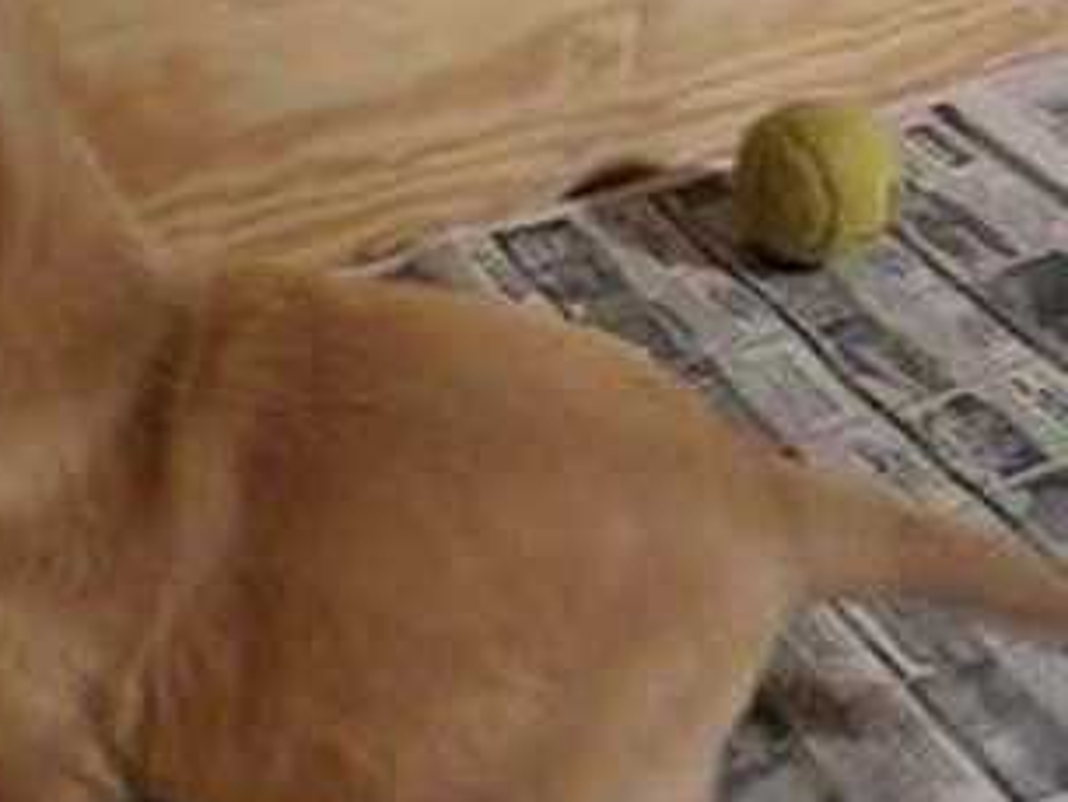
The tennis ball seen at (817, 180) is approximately 7 centimeters in width.
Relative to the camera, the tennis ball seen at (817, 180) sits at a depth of 120 centimeters.
